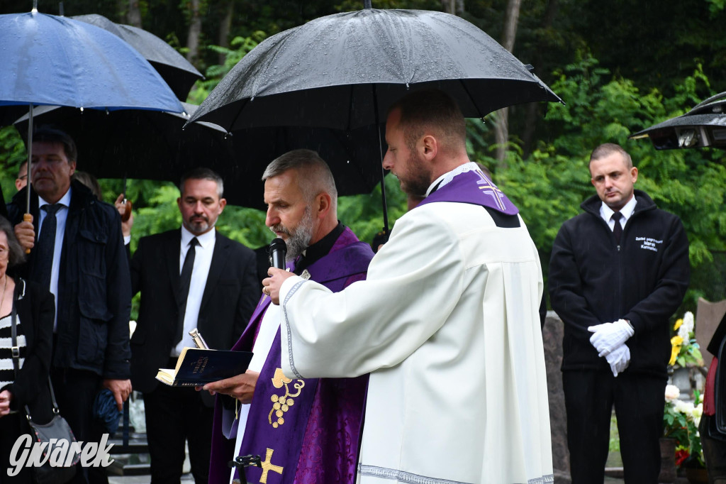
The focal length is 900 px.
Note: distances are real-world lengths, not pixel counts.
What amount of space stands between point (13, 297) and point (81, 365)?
0.52 metres

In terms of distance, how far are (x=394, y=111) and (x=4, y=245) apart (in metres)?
2.62

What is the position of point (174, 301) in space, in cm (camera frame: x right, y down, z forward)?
(-118, 37, 563)

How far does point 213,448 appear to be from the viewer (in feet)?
12.3

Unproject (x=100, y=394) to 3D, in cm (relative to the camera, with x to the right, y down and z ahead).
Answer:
(-147, 86, 506)

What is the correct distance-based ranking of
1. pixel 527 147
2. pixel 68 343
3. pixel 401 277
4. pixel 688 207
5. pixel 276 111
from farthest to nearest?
pixel 527 147 > pixel 688 207 > pixel 68 343 > pixel 276 111 > pixel 401 277

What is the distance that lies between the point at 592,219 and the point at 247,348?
311 centimetres

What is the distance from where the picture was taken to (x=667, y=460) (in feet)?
23.6

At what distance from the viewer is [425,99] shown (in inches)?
121

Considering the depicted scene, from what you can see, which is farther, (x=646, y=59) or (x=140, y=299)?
(x=646, y=59)

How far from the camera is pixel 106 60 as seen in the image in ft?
15.0

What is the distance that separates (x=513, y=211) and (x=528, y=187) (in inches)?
383

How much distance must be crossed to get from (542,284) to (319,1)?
13116mm

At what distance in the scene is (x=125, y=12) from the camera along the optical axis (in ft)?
46.0

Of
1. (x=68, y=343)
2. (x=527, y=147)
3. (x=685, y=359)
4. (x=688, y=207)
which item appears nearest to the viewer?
(x=68, y=343)

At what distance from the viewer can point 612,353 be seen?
555 centimetres

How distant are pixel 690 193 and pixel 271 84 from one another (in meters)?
11.4

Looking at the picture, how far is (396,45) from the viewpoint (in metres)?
3.25

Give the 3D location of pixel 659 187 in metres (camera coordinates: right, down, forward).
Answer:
(4.51, -0.84, 13.74)

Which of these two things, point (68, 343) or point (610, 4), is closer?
point (68, 343)

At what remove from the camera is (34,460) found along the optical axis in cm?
477

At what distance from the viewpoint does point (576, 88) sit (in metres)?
14.7

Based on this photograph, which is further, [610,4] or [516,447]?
[610,4]
